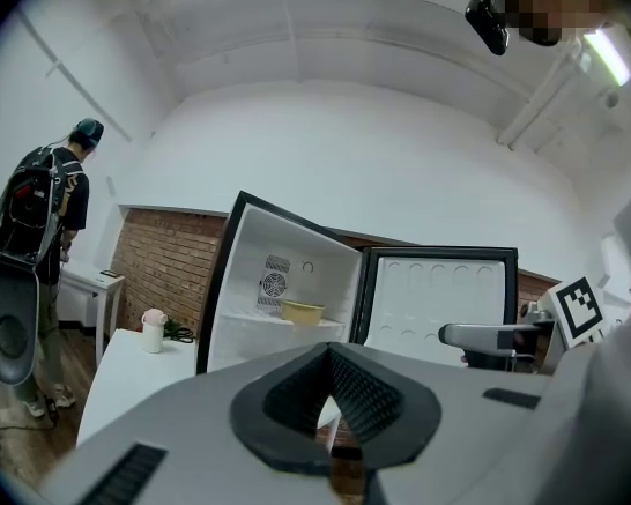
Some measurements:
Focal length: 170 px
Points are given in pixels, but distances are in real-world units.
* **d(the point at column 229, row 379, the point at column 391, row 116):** 1.735m
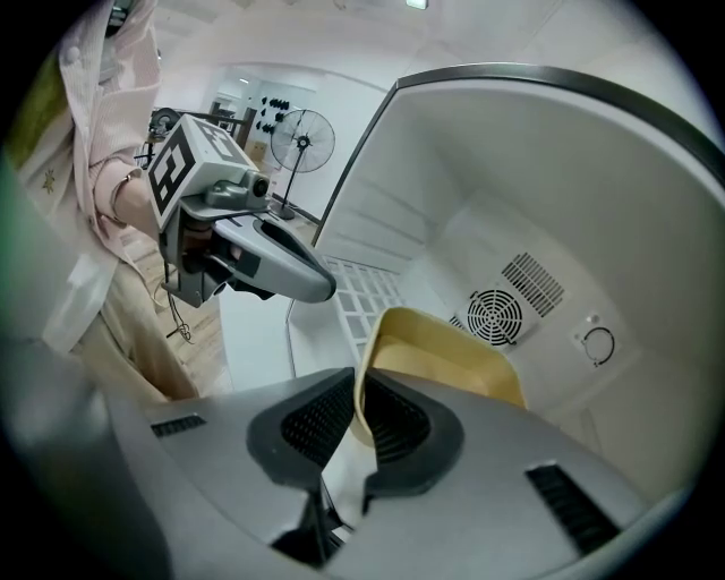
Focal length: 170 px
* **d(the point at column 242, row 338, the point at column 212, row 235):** 0.281m
